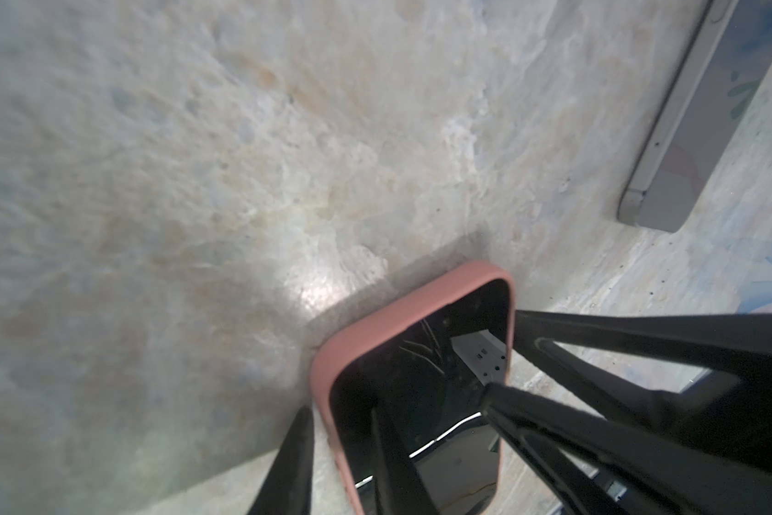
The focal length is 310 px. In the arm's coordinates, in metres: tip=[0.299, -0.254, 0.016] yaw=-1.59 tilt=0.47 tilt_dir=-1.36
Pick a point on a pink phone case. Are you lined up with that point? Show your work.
Pink phone case: pixel (390, 320)
Spot straight below the gripper: (338, 425)
Error right in the picture: about 0.015 m
Error up in the picture: about 0.031 m
Picture right, in the arm's axes = (cos(yaw), sin(yaw)) = (cos(-1.59), sin(-1.59)) = (-0.019, -1.000)
Picture up, in the arm's axes = (-sin(yaw), cos(yaw)) = (1.000, -0.019)
Move = error right * picture right + error up * picture up = 0.015 * (-0.019, -1.000) + 0.031 * (1.000, -0.019) = (0.031, -0.016) m
Goal = tip + move = (0.299, -0.254) + (0.031, -0.016) = (0.330, -0.270) m
Distance to move = sqrt(0.031^2 + (-0.016)^2) = 0.035 m
Lined up (within 0.02 m)? 0.035 >= 0.02, so no
